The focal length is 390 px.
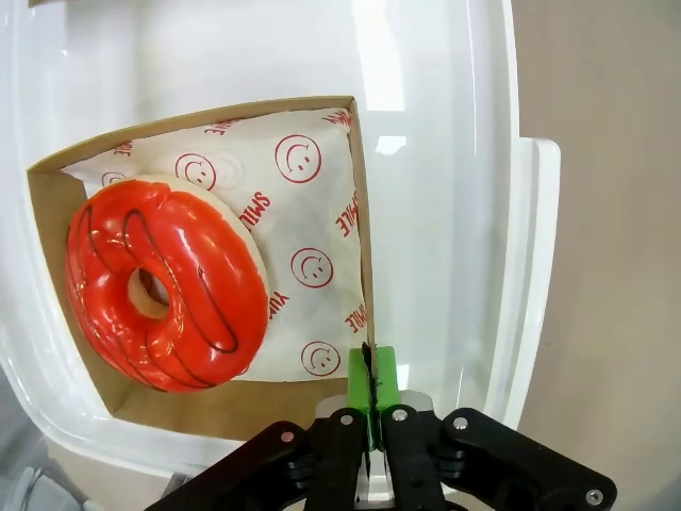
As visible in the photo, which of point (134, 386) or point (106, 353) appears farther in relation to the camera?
point (134, 386)

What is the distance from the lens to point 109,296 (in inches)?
5.45

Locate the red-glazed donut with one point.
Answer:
(160, 287)

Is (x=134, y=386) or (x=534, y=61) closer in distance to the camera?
(x=534, y=61)

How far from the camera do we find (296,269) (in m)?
0.159

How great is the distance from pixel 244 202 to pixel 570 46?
6.07 inches

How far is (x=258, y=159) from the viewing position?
0.143 m

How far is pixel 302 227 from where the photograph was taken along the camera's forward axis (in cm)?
15.2

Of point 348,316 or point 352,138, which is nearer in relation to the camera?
point 352,138

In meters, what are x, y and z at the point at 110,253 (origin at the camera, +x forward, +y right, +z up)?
(0.133, -0.090, 0.002)

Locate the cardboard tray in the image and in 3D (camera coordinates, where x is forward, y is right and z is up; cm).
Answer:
[171, 410], at (17.4, -8.6, -7.7)

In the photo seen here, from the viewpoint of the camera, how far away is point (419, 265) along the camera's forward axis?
15.4 centimetres

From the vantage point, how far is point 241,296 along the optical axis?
13.7cm

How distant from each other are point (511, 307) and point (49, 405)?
0.925 ft

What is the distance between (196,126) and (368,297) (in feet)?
0.303

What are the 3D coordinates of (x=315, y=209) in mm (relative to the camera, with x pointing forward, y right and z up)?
(149, -10, 20)

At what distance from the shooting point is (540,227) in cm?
12.6

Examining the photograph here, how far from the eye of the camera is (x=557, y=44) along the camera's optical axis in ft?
0.413

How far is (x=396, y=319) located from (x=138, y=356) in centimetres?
11.0
